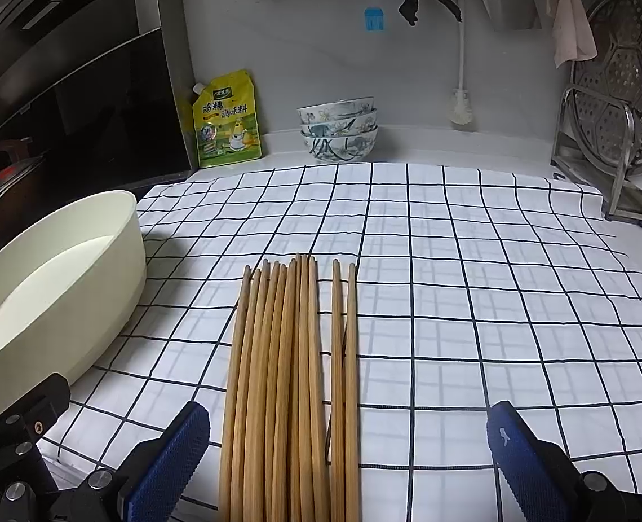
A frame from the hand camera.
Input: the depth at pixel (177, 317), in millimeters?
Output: 279 millimeters
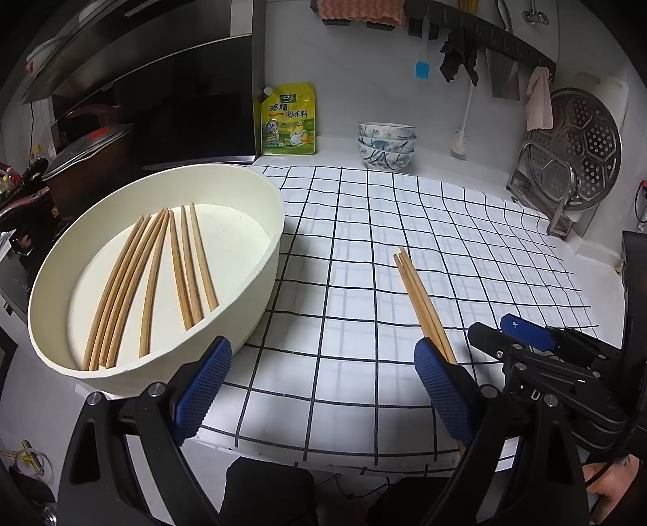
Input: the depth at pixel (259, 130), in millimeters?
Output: 489 millimeters
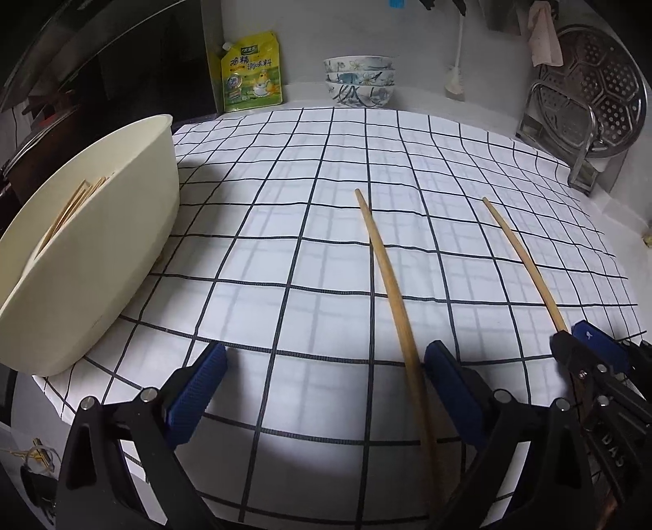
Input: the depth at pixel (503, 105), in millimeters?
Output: 358 millimeters
